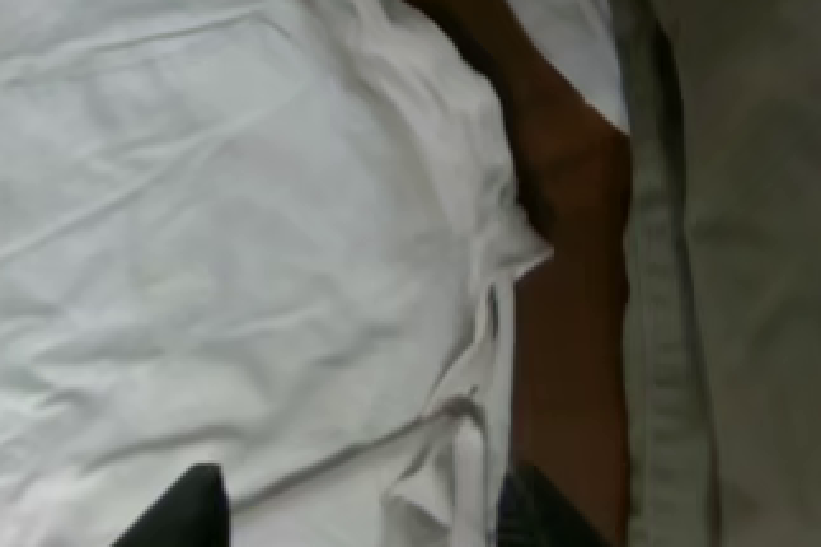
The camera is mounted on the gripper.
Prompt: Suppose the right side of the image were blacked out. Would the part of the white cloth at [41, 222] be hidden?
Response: No

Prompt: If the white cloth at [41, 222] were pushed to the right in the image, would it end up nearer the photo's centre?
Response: Yes

